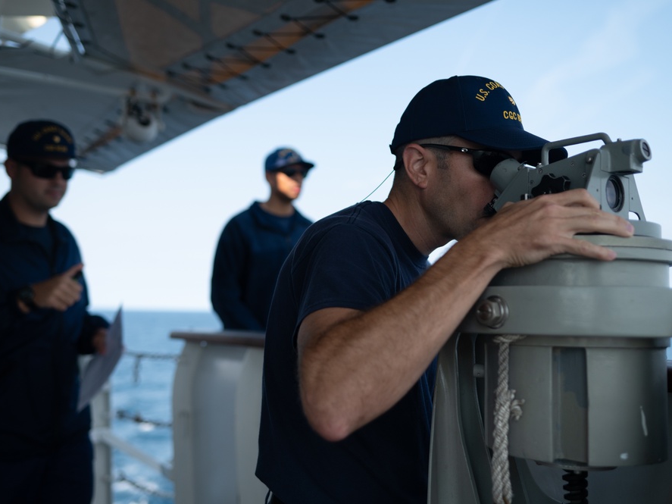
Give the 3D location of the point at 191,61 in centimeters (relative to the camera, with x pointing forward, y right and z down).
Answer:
(362, -80, -105)

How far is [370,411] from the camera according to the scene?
99 centimetres

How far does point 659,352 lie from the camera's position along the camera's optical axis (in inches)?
38.1

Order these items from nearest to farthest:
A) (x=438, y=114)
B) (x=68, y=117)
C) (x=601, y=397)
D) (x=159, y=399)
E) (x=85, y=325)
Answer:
(x=601, y=397) → (x=438, y=114) → (x=85, y=325) → (x=68, y=117) → (x=159, y=399)

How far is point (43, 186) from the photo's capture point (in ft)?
8.65

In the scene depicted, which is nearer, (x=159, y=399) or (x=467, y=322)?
(x=467, y=322)

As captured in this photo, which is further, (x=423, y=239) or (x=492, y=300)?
(x=423, y=239)

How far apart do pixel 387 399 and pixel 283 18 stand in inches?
91.0

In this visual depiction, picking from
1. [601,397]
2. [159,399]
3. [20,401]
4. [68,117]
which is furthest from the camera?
[159,399]

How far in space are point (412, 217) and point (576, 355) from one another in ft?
1.90

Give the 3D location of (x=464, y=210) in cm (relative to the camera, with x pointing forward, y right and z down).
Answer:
(135, 27, -9)

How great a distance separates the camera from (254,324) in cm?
372

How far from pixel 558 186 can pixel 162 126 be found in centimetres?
392

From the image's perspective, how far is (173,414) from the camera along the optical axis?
3.02m

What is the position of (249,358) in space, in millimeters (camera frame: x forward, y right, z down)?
(2717, -359, 444)

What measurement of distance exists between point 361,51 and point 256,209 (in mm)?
1209

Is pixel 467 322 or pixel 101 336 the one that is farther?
pixel 101 336

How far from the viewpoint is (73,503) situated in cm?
252

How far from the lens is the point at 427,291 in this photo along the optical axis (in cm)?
100

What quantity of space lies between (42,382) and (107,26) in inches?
69.9

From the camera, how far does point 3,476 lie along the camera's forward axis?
2347 mm

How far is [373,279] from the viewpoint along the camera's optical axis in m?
1.17

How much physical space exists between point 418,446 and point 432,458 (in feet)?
0.70
